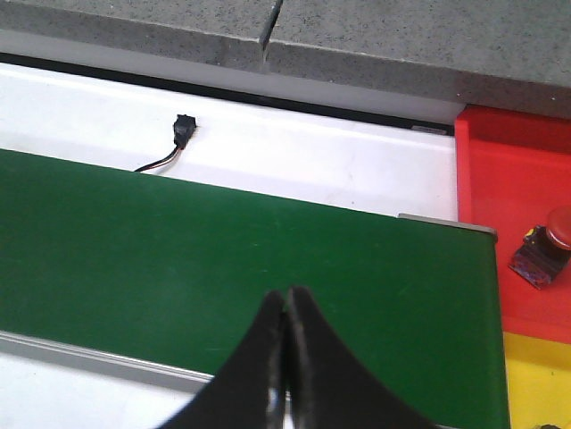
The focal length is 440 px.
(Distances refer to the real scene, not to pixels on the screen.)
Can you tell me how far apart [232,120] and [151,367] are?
0.303m

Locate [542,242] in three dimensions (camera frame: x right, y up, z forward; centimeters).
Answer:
(21.8, -3.2, 37.2)

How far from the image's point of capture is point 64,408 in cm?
33.2

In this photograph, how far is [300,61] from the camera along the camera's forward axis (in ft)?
1.491

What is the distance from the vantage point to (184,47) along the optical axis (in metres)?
0.467

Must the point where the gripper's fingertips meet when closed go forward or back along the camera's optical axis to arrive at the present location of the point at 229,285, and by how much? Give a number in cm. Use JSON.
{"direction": "forward", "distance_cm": 20.3}

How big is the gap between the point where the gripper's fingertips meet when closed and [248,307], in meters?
0.200

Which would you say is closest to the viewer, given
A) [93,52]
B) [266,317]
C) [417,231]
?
[266,317]

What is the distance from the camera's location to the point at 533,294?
396 millimetres

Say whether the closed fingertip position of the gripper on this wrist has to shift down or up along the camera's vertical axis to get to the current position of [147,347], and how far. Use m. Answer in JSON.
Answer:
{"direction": "down", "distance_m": 0.063}

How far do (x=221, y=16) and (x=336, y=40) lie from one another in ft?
0.406

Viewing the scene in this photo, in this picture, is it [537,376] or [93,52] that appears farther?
[93,52]

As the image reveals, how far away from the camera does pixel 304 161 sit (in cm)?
47.8

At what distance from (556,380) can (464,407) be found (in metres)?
0.128

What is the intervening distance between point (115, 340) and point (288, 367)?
0.241 meters

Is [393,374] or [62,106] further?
[62,106]

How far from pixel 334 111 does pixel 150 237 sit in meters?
0.283

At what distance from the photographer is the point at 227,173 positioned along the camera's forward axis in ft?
1.522

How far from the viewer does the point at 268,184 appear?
1.503 feet

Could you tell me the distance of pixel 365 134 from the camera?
504 mm

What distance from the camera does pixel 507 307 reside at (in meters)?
0.386

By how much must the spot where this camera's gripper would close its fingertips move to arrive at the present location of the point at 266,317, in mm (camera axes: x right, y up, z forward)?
(-6, 8, -22)

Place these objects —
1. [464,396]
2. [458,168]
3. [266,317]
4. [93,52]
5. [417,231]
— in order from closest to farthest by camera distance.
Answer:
[266,317]
[464,396]
[417,231]
[458,168]
[93,52]

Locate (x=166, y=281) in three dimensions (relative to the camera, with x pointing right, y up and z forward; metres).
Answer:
(-0.084, -0.056, 0.320)

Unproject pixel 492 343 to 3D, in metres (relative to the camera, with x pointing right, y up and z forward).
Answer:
(0.144, -0.095, 0.303)

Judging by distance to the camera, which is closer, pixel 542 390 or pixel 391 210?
pixel 542 390

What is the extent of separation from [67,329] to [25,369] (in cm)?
8.9
